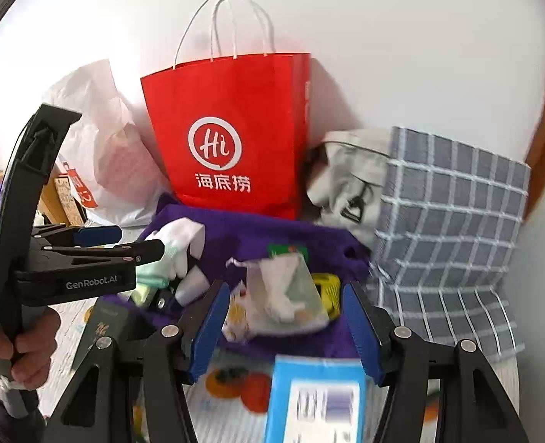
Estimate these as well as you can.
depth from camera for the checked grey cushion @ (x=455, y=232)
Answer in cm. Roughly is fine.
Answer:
24 centimetres.
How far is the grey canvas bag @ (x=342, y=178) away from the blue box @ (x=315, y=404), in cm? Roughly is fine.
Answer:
I'd say 28 centimetres.
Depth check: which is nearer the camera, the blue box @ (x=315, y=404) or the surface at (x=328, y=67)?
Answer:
The blue box @ (x=315, y=404), it seems.
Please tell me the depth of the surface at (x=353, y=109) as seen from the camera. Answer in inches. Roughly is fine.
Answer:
About 13 inches from the camera.
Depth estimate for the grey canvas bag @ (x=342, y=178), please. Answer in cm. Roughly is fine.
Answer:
About 32 centimetres.
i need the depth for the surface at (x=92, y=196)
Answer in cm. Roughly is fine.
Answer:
Roughly 34 centimetres from the viewpoint.
